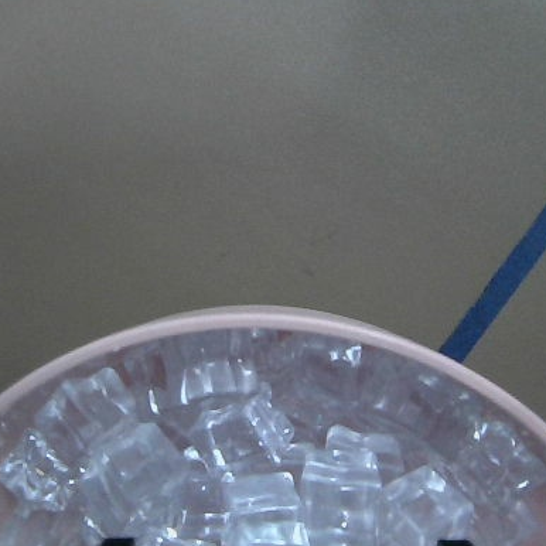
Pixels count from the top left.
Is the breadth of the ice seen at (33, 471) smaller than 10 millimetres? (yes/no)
No
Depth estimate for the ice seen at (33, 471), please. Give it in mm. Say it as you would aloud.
Two hundred four millimetres
